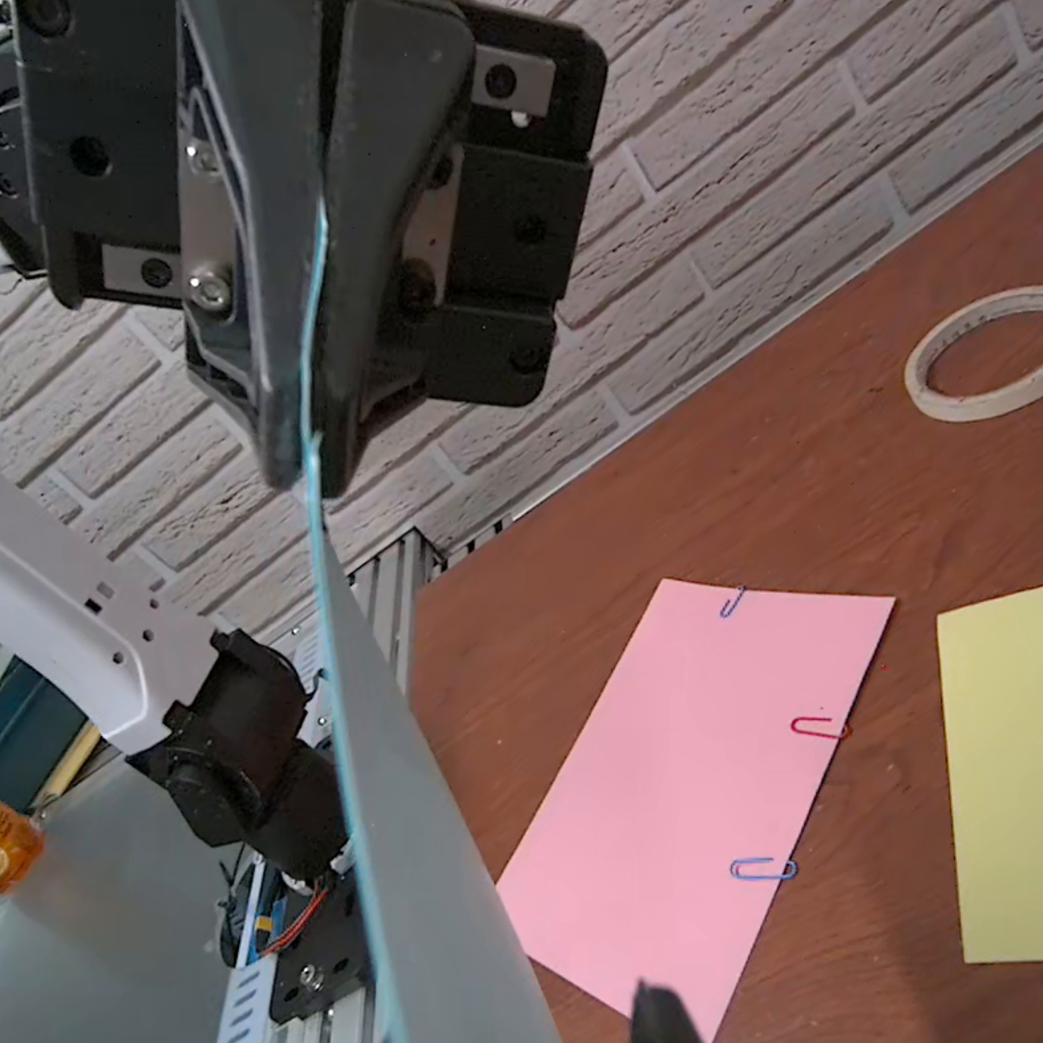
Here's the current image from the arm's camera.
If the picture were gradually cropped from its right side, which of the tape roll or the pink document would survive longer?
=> the pink document
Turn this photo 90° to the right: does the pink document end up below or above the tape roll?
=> above
